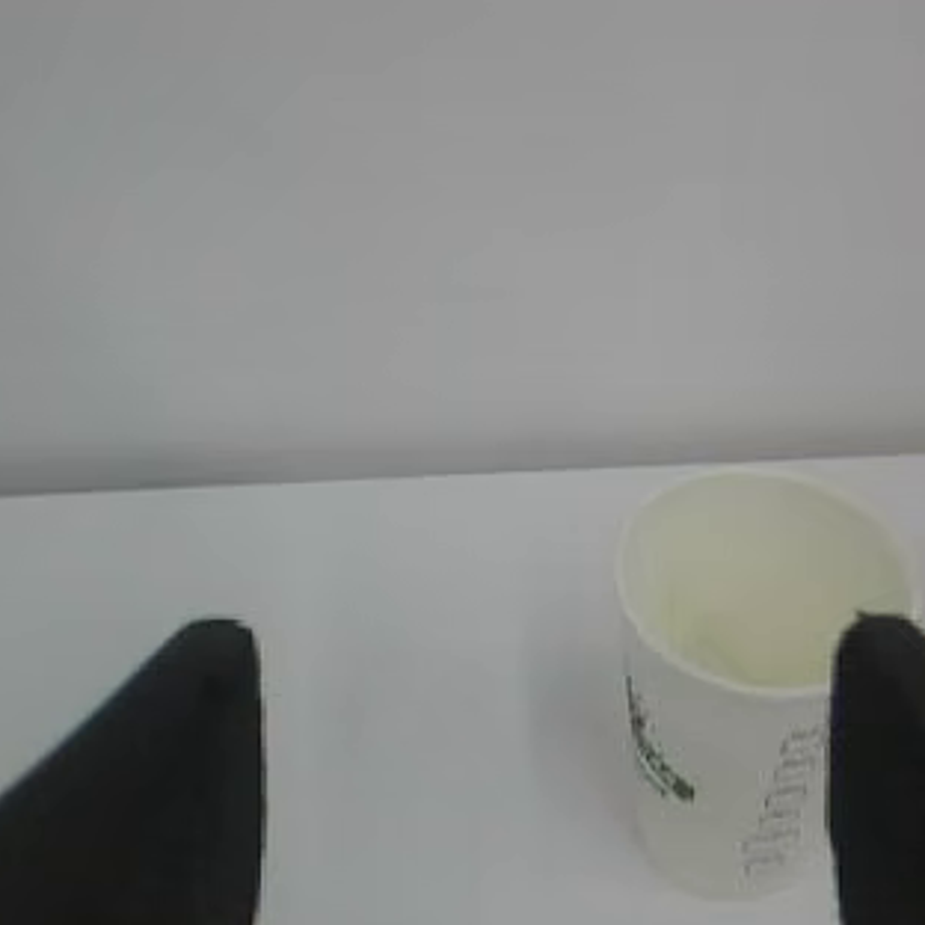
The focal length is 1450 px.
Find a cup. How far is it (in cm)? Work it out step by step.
Location: (745, 567)
Edges: (757, 472), (788, 877)
Apparent size = sqrt((788 - 757)**2 + (877 - 472)**2) = 406 px
Physical size ~ 12.6 cm
Distance from the camera = focal length * physical size / apparent size = 1450 * 12.6 / 406 = 45.0 cm
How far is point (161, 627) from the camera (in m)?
0.543
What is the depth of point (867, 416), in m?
0.641
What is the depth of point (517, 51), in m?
0.515
